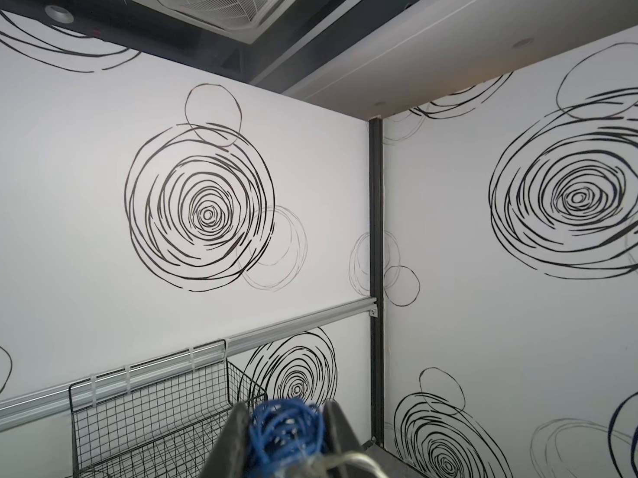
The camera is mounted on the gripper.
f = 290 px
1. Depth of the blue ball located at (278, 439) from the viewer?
3.2 inches
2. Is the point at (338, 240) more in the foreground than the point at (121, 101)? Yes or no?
No
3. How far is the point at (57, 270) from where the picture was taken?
16.1 inches
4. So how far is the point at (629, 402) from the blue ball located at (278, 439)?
30.9 inches
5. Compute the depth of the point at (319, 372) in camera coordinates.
31.9 inches
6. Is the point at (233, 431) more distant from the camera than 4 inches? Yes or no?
No
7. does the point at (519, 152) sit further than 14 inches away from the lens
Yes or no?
Yes
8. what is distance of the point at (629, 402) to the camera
23.0 inches
